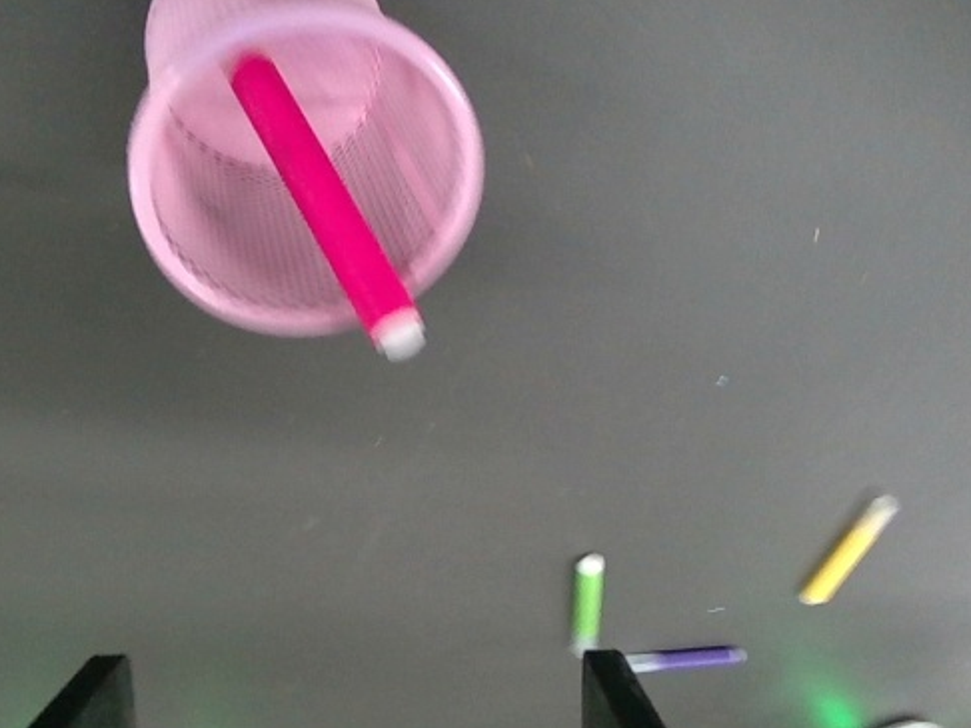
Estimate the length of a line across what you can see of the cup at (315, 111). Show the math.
Real span ≈ 8.4 cm
Endpoints: (156, 263), (402, 28)
Apparent span = √((402 − 156)² + (263 − 28)²) = 340 px
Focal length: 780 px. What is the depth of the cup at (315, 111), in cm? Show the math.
Depth = focal length × real span ÷ apparent span = 780 × 8.4 ÷ 340 = 19.3 cm
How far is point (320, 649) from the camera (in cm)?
53.1
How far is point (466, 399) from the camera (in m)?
0.402
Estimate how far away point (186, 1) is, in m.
0.195
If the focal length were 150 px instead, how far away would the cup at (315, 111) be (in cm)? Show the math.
Depth = focal length × real span ÷ apparent span = 150 × 8.4 ÷ 340 = 3.7 cm
